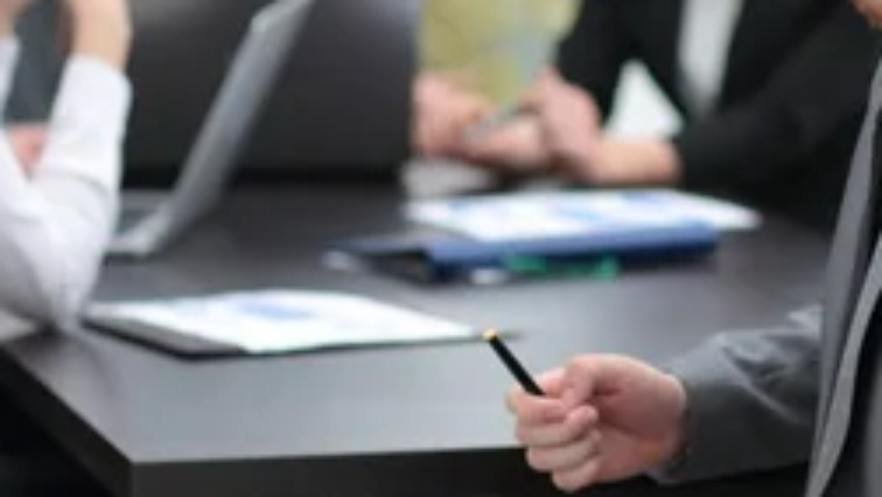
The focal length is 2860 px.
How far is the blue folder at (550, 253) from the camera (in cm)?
286.3
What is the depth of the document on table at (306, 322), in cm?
253.5
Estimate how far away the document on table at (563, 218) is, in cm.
311.1
